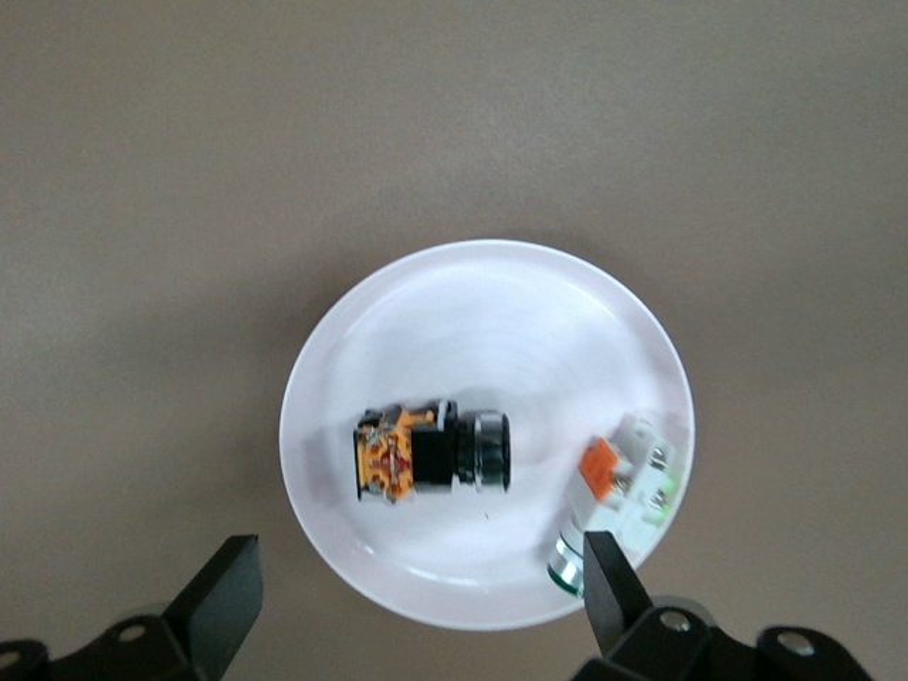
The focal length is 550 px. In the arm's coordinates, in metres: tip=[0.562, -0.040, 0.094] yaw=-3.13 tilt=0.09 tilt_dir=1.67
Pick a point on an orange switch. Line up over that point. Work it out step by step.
Orange switch: pixel (424, 450)
Where the gripper would land: (428, 451)
Gap right in the image ≈ -0.001 m
Gap up in the image ≈ 0.000 m
Image right, in the arm's axes = (cos(yaw), sin(yaw)) = (cos(-3.13), sin(-3.13)) = (-1.000, -0.012)
Image up, in the arm's axes = (-sin(yaw), cos(yaw)) = (0.012, -1.000)
Move = gap right × image right + gap up × image up = -0.001 × (-1.000, -0.012) + 0.000 × (0.012, -1.000) = (0.001, 0.000) m
Goal = tip + move = (0.562, -0.040) + (0.001, 0.000) = (0.563, -0.040) m
Distance to move = √(0.001² + 0.000²) = 0.001 m
Lined up before moving (within 0.02 m)? 0.001 < 0.02, so yes
